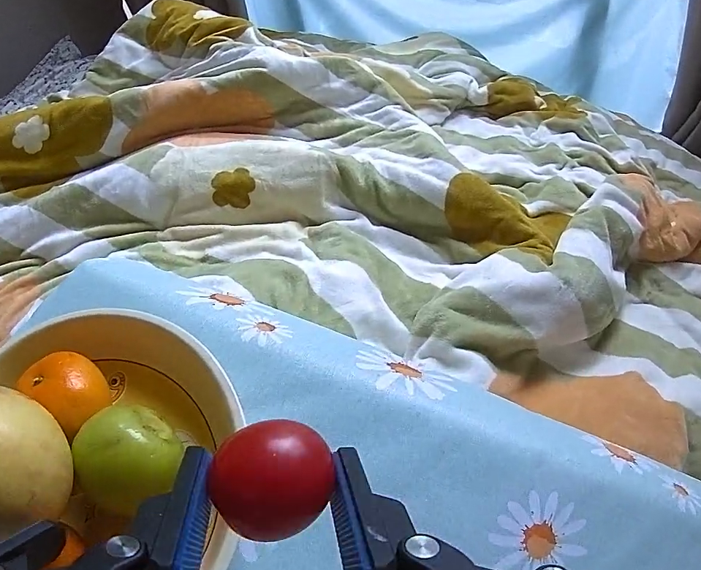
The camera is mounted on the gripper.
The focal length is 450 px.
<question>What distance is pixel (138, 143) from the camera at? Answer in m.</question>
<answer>0.692 m</answer>
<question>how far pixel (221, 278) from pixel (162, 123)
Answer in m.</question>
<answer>0.397 m</answer>
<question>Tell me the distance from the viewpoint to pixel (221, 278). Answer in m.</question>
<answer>0.465 m</answer>
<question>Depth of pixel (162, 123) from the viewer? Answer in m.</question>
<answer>0.691 m</answer>
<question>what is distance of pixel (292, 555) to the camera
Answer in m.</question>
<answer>0.177 m</answer>
